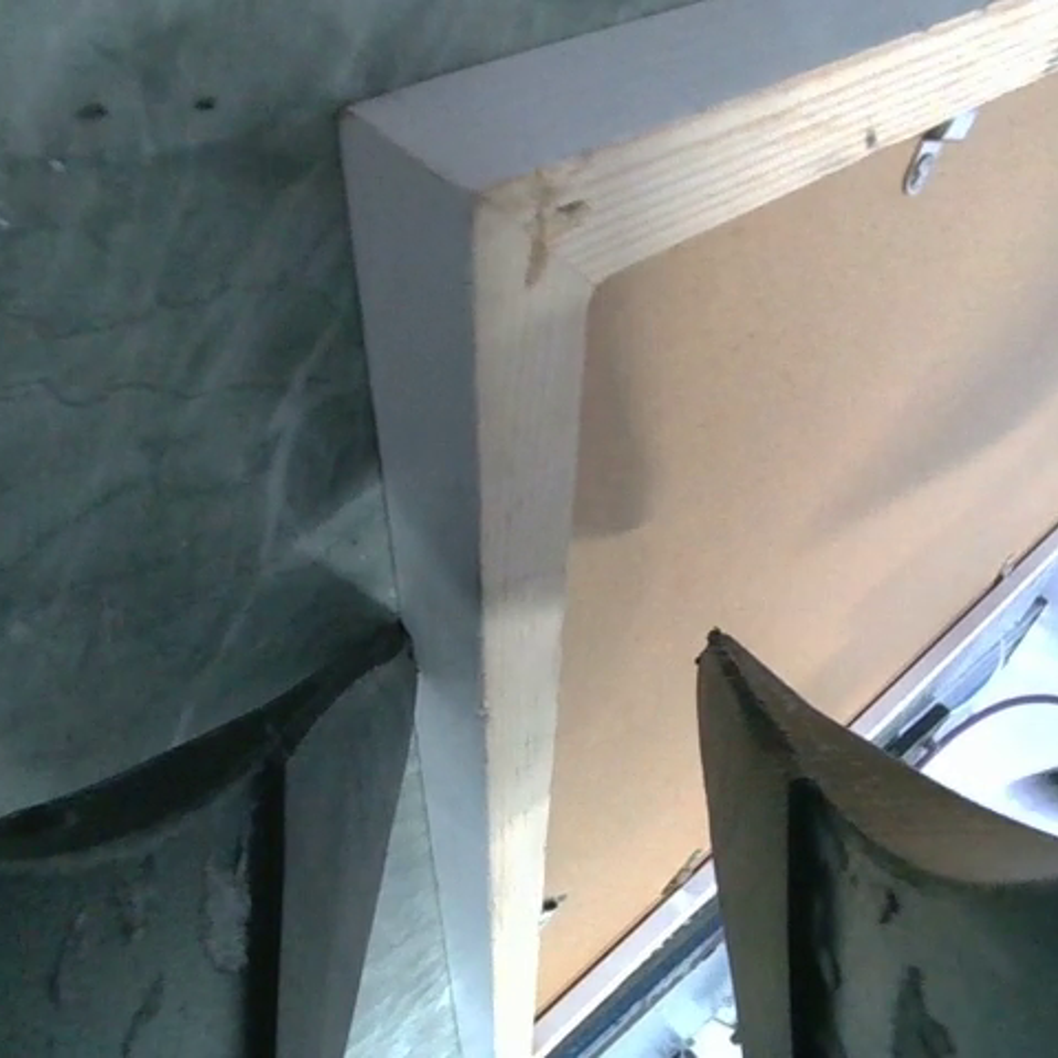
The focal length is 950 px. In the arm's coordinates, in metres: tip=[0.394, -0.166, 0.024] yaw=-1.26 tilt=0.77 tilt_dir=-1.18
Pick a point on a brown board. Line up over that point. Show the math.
Brown board: pixel (876, 364)
Where the gripper would land: (544, 646)
Offset right in the image ~ 0.108 m
Offset up in the image ~ -0.008 m, after correcting for the viewing angle (in raw pixels, the point is above the landing spot)
Image right, in the arm's axes = (cos(yaw), sin(yaw)) = (cos(-1.26), sin(-1.26)) = (0.306, -0.952)
Image up, in the arm's axes = (-sin(yaw), cos(yaw)) = (0.952, 0.306)
Move = offset right * image right + offset up * image up = 0.108 * (0.306, -0.952) + (-0.008) * (0.952, 0.306) = (0.025, -0.105) m
Target = tip + move = (0.394, -0.166) + (0.025, -0.105) = (0.419, -0.271) m
Length of the move = sqrt(0.025**2 + (-0.105)**2) = 0.108 m
Lined up already (within 0.02 m)? 0.108 >= 0.02, so no
